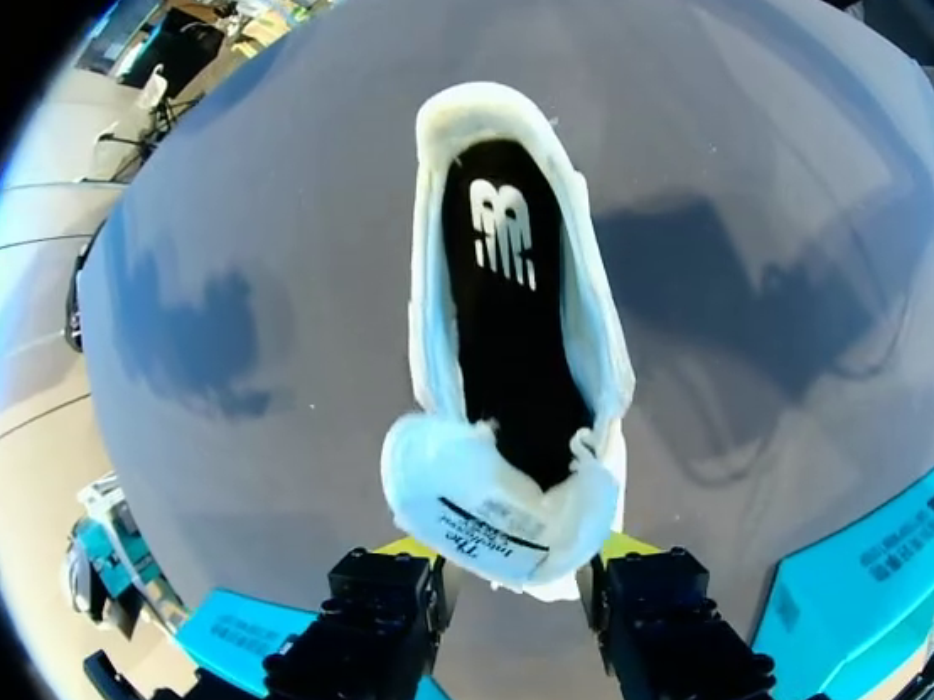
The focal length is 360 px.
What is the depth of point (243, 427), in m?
0.261
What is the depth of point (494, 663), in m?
0.308
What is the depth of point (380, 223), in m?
0.212
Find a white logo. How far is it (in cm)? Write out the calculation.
Pixel: (498, 213)
Edges: (480, 237), (531, 231)
Span in the image = √((531 - 480)² + (237 - 231)²) = 51 px
Actual span ≈ 2.6 cm
Distance from the camera = focal length · actual span / span in the image = 360 · 2.6 / 51 = 18.4 cm
